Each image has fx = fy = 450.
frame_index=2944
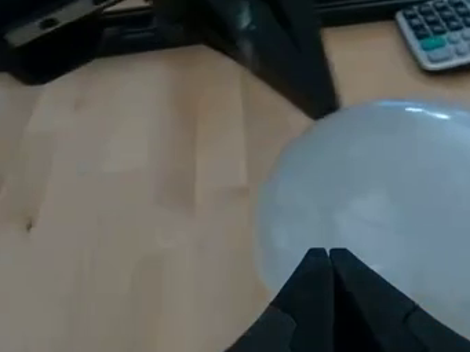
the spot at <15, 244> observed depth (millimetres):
363
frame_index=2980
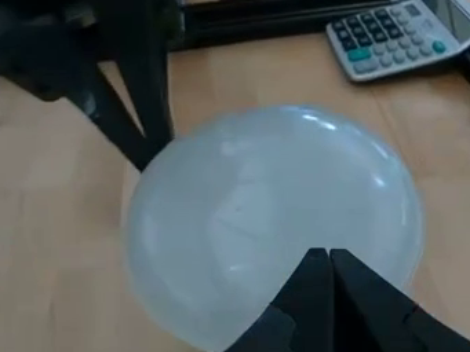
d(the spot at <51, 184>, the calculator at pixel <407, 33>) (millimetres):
372
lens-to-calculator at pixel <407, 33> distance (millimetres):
456
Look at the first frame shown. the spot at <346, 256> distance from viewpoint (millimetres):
98
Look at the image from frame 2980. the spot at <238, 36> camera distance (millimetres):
512
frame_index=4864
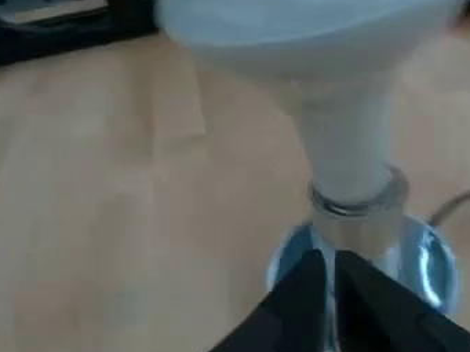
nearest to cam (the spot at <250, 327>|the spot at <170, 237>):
spot at <250, 327>
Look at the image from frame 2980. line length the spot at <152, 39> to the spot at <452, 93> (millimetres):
333
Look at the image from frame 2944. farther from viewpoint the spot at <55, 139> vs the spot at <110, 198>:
spot at <55, 139>
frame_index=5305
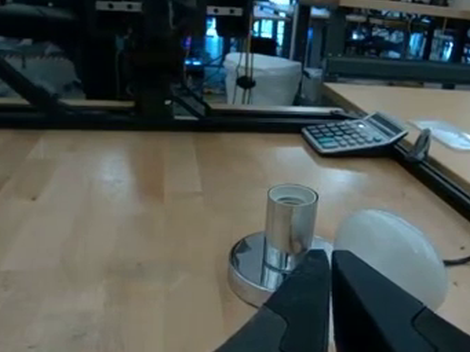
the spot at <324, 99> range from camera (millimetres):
1164
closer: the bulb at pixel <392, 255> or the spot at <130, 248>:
bulb at pixel <392, 255>
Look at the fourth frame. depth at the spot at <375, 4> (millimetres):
2035
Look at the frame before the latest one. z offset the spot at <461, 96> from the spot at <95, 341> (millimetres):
98
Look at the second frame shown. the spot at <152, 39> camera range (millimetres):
193
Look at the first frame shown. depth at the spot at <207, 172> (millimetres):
381
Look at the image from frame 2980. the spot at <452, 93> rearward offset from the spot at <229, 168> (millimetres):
272
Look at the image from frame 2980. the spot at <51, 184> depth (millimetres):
394
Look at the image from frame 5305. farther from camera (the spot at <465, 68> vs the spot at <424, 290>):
spot at <465, 68>
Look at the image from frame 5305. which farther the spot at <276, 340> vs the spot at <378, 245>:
spot at <378, 245>
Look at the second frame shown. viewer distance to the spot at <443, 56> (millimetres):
421
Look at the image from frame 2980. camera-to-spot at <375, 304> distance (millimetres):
73
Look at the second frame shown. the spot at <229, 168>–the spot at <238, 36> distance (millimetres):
397
